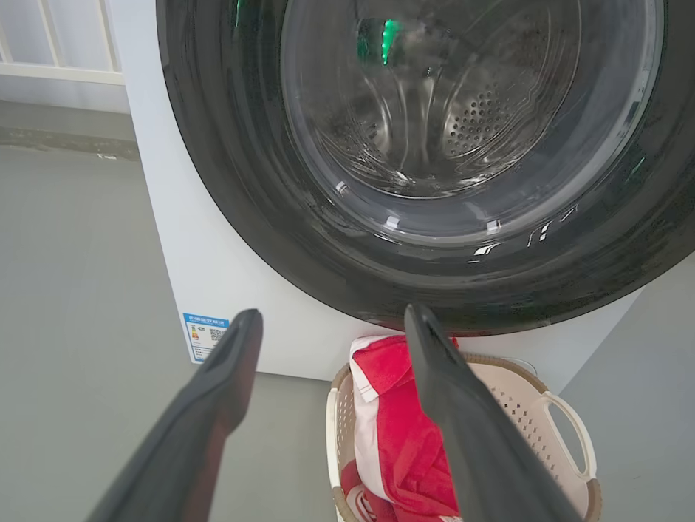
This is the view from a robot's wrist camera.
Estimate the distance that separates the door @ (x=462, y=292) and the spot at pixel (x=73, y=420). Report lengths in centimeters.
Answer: 54.5 cm
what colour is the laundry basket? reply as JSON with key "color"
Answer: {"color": "beige"}
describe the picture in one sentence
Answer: A two-fingered gripper is in front of a white front-loading washing machine with a dark round door, with a basket holding red and white fabric on the grey floor below.
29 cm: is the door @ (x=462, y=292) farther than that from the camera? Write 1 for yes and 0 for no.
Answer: 1
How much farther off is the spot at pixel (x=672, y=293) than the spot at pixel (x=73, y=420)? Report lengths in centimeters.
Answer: 40.9 cm
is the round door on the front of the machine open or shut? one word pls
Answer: shut
